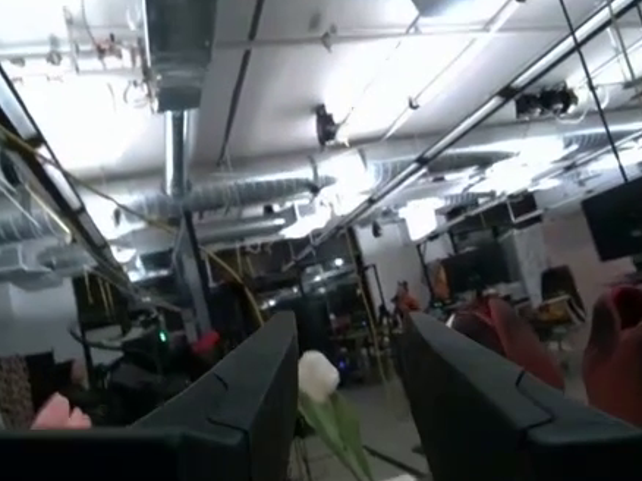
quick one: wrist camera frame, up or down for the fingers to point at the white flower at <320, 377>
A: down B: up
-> A
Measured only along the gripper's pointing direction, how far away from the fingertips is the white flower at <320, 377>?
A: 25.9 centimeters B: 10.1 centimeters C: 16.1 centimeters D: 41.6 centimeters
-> A
